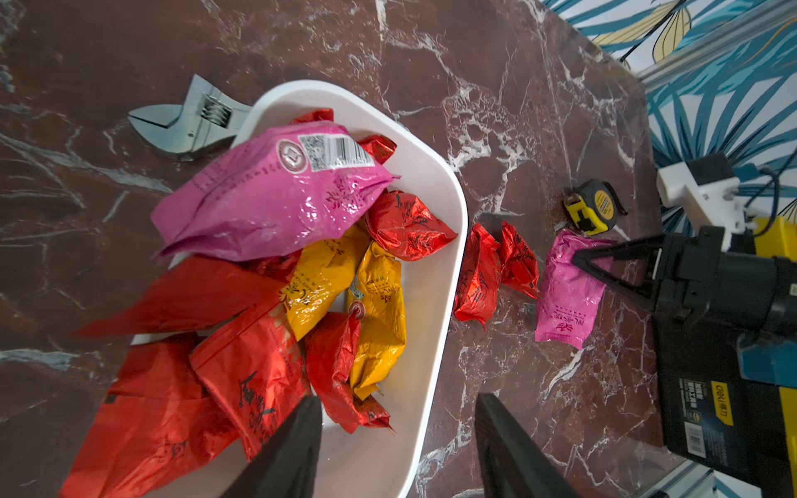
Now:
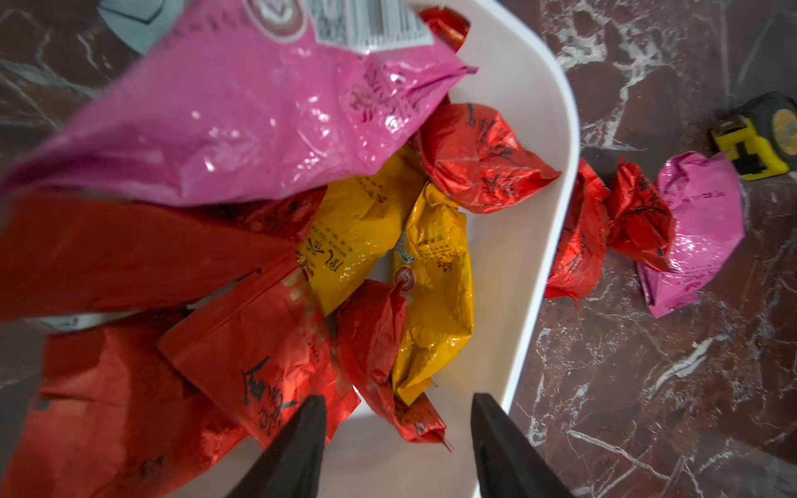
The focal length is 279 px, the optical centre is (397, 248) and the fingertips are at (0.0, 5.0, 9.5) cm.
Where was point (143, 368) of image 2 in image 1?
[178, 373]
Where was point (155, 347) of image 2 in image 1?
[187, 358]
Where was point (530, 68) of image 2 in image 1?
[434, 169]
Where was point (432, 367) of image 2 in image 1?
[379, 370]
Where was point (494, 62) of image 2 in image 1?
[412, 165]
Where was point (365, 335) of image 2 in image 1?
[330, 349]
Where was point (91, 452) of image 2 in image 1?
[140, 434]
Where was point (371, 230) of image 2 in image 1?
[333, 274]
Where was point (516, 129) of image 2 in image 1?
[429, 206]
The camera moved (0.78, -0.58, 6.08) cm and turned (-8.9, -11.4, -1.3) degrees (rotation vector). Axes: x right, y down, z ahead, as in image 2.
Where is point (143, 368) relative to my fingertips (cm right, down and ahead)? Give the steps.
In image 1: (178, 373)
Lens distortion: small
Corrected for the turn = (178, 373) rotated by (8.9, 11.4, 1.3) degrees = (263, 309)
Shift in x = 263 − 143 = 120 px
Pixels from centre = 263 − 397 = -134 px
Depth = (focal length × move right − pixels from centre × move ahead) ÷ shift = (279 × 0.78 − (-134) × 6.08) ÷ 120 = (217.62 − (-814.72)) ÷ 120 = 1032.34 ÷ 120 = 8.6 cm
Right of the camera ≈ -7.8 cm
Down from the camera ≈ 3.5 cm
From the fingertips = (right, down, depth) − fingertips = (-7.8, 3.5, 8.6) − (0.0, 5.0, 9.5) = (-7.8, -1.5, -0.9) cm
Between the fingers? no
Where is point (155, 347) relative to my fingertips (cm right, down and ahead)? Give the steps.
In image 1: (187, 358)
Lens distortion: small
Corrected for the turn = (187, 358) rotated by (8.9, 11.4, 1.3) degrees = (269, 298)
Shift in x = 269 − 155 = 114 px
Pixels from centre = 269 − 397 = -128 px
Depth = (focal length × move right − pixels from centre × move ahead) ÷ shift = (279 × 0.78 − (-128) × 6.08) ÷ 114 = (217.62 − (-778.24)) ÷ 114 = 995.86 ÷ 114 = 8.7 cm
Right of the camera ≈ -7.6 cm
Down from the camera ≈ 2.9 cm
From the fingertips = (right, down, depth) − fingertips = (-7.6, 2.9, 8.7) − (0.0, 5.0, 9.5) = (-7.6, -2.1, -0.8) cm
Between the fingers? no
